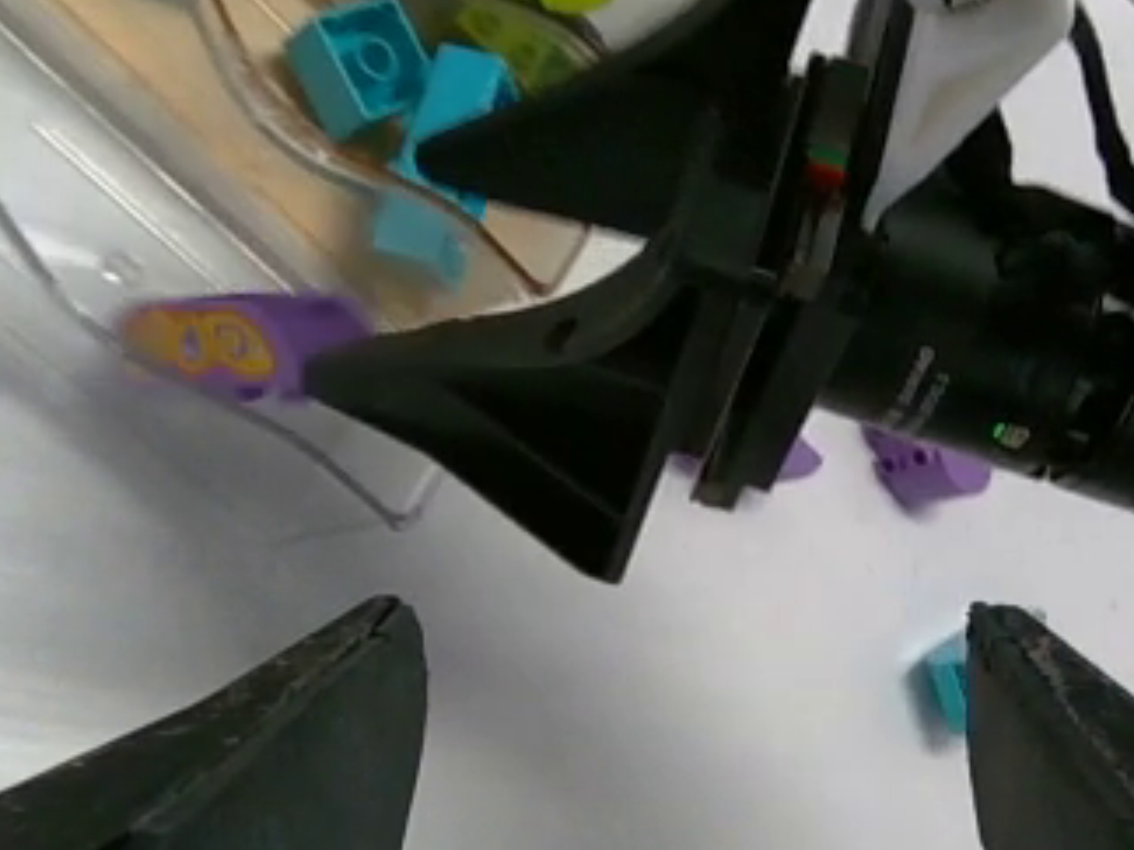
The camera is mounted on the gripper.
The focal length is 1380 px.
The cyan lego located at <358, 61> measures 4 cm across.
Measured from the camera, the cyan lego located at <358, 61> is 39 cm away.
